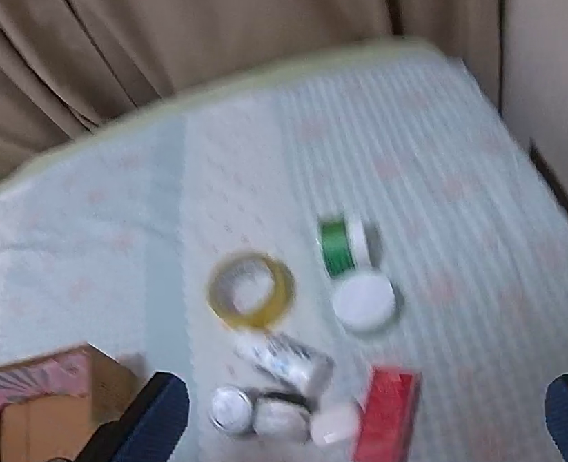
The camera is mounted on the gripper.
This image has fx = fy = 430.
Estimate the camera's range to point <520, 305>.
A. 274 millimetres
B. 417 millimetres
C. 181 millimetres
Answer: B.
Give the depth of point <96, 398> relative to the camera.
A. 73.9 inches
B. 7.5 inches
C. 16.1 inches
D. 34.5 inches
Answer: C.
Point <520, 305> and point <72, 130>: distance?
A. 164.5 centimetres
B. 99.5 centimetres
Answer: B.
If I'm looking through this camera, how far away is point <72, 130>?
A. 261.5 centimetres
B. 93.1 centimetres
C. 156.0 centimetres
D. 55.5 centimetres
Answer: B.
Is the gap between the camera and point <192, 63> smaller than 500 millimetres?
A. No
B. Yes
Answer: A.
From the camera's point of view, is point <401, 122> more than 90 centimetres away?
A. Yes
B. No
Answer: B.
